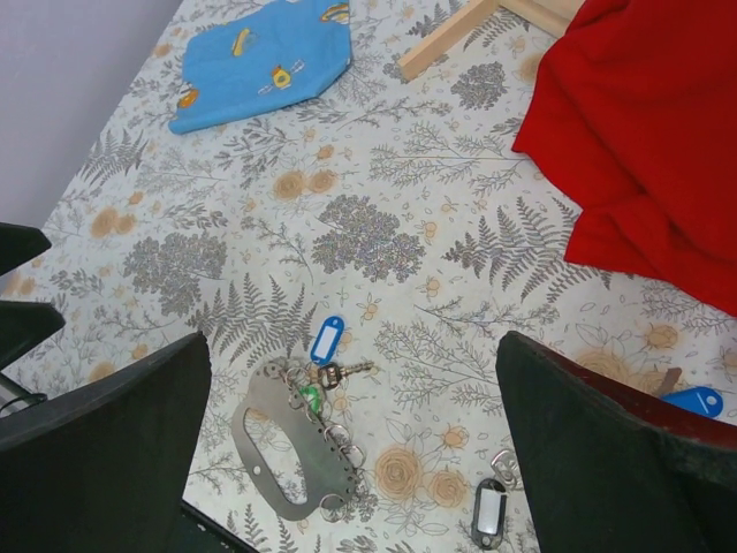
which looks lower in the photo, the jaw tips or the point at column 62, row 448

the point at column 62, row 448

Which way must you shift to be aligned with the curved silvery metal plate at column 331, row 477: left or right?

left

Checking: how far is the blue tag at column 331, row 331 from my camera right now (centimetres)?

47.3 cm

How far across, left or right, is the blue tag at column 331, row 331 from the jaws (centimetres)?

2.2 cm left

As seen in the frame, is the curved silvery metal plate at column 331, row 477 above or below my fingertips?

below

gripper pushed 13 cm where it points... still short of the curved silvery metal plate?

no

